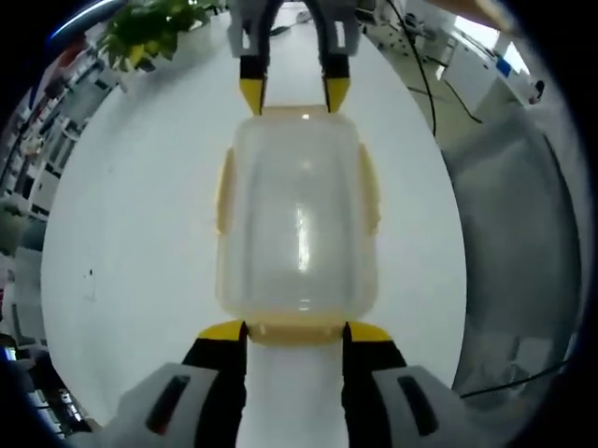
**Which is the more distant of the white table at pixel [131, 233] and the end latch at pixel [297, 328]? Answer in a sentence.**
Of the pair the white table at pixel [131, 233] and the end latch at pixel [297, 328], the one farther out is the white table.

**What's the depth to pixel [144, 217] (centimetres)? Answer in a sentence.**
The distance between the lens and pixel [144, 217] is 22.3 centimetres.

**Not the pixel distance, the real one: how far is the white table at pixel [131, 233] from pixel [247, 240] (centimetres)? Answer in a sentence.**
Between the white table at pixel [131, 233] and pixel [247, 240], the distance is 20.2 centimetres.

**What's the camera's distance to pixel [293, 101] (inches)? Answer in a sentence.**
Relative to the camera, pixel [293, 101] sits at a depth of 10.2 inches.

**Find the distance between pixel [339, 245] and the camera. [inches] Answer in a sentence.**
The depth of pixel [339, 245] is 6.6 inches.

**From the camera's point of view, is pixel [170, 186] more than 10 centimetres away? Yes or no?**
Yes

